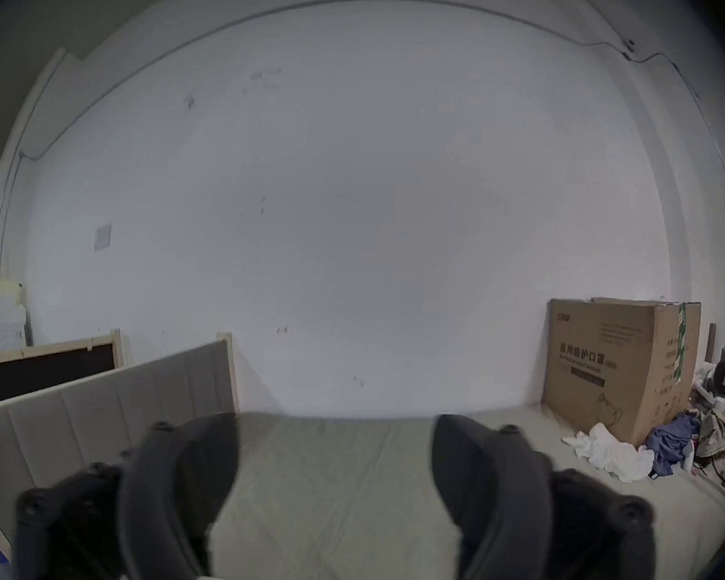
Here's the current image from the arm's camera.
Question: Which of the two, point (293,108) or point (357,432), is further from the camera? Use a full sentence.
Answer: For point (293,108) versus point (357,432), the deeper object is point (293,108).

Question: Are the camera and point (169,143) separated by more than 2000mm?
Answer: nope

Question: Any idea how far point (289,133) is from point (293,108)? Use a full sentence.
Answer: Going straight from point (289,133) to point (293,108) covers 166mm.

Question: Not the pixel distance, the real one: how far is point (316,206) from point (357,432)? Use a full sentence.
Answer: Point (316,206) and point (357,432) sit about 961mm from each other.

